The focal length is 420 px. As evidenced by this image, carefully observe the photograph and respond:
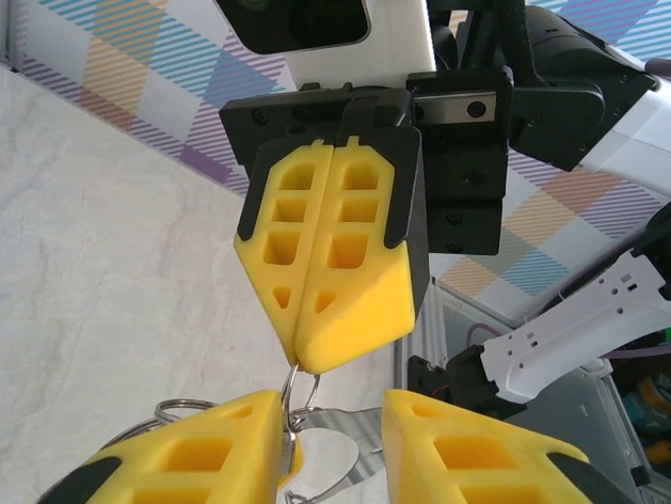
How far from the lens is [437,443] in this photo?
70 millimetres

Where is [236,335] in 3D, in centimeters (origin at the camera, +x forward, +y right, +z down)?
(50.1, -11.9, 10.1)

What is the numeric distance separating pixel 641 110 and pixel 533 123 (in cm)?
6.3

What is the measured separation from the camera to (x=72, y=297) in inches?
16.71

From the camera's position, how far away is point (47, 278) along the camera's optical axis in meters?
0.42

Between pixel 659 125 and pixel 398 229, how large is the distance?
0.670ft

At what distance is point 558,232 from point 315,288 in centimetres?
73.3

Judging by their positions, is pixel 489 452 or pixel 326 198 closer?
pixel 489 452

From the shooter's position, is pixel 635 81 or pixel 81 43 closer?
pixel 635 81

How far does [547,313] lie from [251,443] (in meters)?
0.45

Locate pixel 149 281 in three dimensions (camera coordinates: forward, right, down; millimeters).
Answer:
(485, -217, 34)

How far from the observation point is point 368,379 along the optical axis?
56.6 centimetres

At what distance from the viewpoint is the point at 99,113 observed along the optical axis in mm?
683

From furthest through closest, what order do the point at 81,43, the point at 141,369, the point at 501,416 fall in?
the point at 81,43 > the point at 501,416 > the point at 141,369

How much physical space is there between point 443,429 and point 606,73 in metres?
0.21

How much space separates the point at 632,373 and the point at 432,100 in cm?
305.8

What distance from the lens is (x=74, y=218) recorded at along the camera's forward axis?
1.585ft

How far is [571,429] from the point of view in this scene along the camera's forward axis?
73.7 centimetres

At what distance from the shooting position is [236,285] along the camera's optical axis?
0.55 meters

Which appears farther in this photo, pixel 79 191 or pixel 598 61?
pixel 79 191

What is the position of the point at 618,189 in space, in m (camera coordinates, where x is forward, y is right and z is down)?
(0.663, 0.447, -0.099)

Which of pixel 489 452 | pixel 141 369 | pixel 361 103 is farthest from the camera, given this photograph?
pixel 141 369

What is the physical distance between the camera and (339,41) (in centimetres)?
12.3
